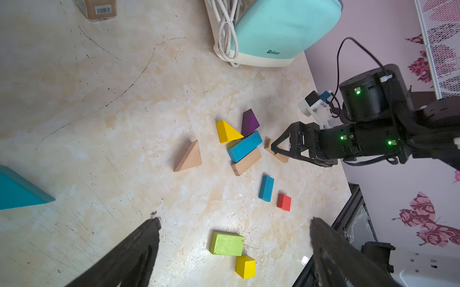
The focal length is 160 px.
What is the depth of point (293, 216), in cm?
41.1
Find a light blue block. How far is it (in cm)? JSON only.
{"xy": [246, 146], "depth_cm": 34.6}
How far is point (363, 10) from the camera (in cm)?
51.1
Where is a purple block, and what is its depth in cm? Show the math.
Position in the image: (250, 126)
Opposite edges: (242, 114), (252, 133)
Size in pixels = sqrt((252 - 242)^2 + (133 - 114)^2) = 21 px
Actual size: about 4.6 cm
Distance = focal length * actual size / size in pixels = 160 * 4.6 / 21 = 35.0 cm
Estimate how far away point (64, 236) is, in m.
0.187
